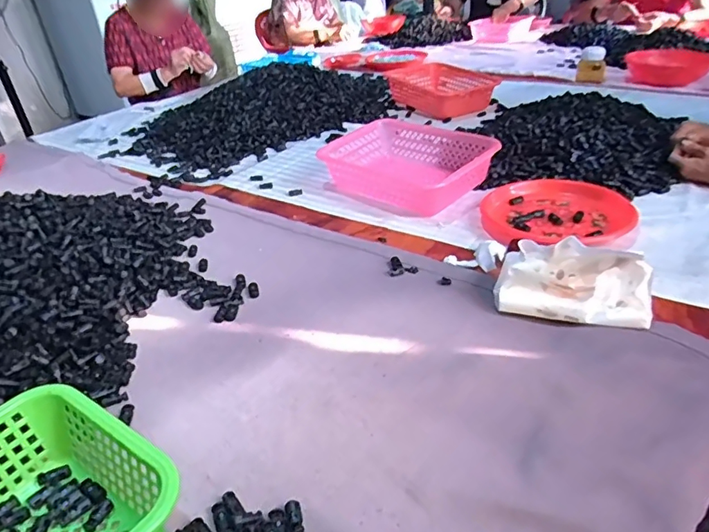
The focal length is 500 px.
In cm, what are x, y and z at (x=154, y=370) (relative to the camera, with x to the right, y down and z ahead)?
(-24.1, 12.6, 60.3)

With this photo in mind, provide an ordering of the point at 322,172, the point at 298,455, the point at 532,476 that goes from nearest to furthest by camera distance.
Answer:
the point at 532,476, the point at 298,455, the point at 322,172

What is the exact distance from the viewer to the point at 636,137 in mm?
1097

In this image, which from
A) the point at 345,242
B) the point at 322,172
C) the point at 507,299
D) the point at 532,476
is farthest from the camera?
the point at 322,172

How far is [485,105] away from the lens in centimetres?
155.0

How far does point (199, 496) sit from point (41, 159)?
1372mm

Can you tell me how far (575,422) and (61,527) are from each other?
0.468m

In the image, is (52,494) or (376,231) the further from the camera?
(376,231)

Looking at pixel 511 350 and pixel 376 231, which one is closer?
pixel 511 350

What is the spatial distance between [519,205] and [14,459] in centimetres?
82.0

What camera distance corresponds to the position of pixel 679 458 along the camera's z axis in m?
0.449

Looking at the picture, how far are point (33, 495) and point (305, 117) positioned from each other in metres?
1.209

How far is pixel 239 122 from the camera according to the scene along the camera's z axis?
1.419 m

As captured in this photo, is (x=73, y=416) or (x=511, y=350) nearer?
(x=73, y=416)

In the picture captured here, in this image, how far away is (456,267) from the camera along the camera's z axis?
74.4cm

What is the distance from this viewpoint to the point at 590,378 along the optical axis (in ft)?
1.682

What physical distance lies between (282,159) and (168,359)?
0.739 metres

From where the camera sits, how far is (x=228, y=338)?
0.643m

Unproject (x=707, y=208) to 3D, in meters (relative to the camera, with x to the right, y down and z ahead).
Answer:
(0.622, -0.102, 0.884)

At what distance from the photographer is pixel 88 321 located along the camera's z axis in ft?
2.141

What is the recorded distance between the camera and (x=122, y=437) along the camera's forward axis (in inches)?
16.43

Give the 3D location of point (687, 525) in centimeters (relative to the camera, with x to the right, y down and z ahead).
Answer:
(26.4, 20.6, 39.8)

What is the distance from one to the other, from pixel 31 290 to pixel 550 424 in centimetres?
64.8
